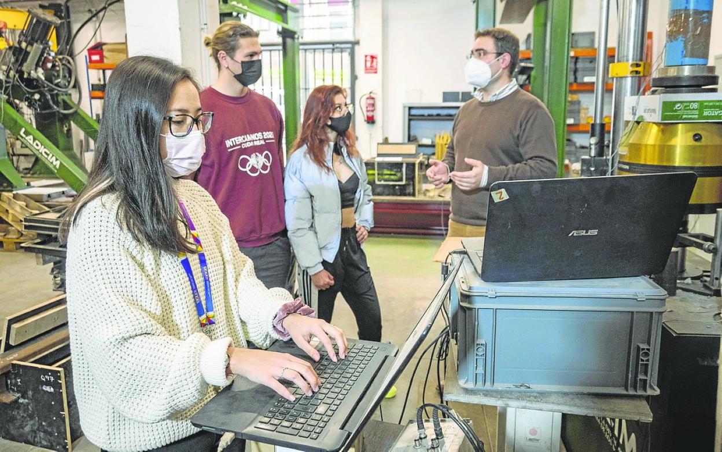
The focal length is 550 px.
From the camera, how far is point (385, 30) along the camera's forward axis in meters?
7.50

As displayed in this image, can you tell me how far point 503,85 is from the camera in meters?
2.26

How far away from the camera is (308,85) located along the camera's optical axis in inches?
323

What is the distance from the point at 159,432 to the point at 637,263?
3.36ft

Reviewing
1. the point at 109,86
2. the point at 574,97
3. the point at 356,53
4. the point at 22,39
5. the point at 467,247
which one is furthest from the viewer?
the point at 356,53

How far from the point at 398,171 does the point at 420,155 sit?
1.13 feet

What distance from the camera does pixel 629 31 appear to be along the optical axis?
103 inches

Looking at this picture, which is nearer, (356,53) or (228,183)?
(228,183)

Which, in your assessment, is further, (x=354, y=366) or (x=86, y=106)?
(x=86, y=106)

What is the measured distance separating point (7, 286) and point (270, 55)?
16.9 ft

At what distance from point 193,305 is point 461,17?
7026 millimetres

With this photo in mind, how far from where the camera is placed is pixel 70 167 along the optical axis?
4129mm

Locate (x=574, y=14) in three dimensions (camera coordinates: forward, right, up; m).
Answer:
(6.92, 2.70, 2.67)

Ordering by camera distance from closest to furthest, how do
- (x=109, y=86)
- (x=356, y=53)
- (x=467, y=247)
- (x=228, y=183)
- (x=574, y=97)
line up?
(x=109, y=86), (x=467, y=247), (x=228, y=183), (x=574, y=97), (x=356, y=53)

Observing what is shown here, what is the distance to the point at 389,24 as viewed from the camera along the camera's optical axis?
7496mm

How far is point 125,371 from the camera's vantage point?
36.1 inches

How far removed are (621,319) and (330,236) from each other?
1.37 metres

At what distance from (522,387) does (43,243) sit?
2.59 metres

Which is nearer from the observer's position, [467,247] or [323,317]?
[467,247]

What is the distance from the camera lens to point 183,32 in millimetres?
2648

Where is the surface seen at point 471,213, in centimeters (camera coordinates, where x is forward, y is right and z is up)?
(228, 46, 5)

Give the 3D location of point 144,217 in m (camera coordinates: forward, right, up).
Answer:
(0.99, -0.39, 0.02)

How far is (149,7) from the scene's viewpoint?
8.61 feet
